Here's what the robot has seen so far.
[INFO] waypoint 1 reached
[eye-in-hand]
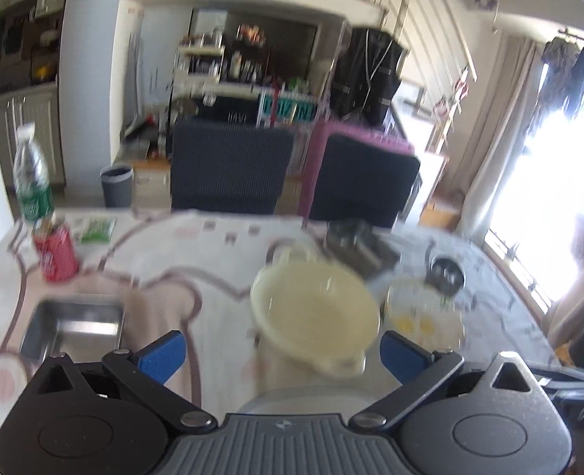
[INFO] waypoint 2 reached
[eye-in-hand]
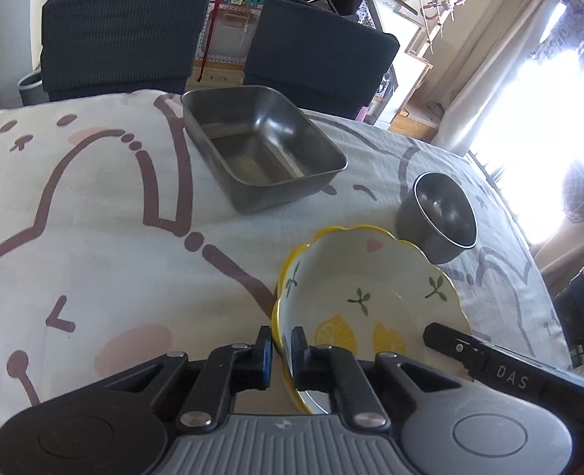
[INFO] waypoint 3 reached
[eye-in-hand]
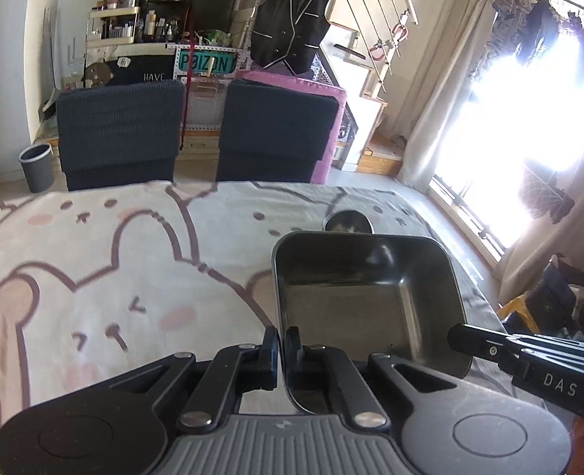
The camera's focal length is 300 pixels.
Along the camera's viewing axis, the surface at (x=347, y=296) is 20.9 cm out.
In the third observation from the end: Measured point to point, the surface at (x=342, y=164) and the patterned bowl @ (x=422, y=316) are 71.6 cm apart.
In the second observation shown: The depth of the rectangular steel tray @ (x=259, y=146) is 28.4 cm.
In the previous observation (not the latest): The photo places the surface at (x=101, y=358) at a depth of 13.1 cm.
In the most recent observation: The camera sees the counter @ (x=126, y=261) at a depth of 35.9 cm.
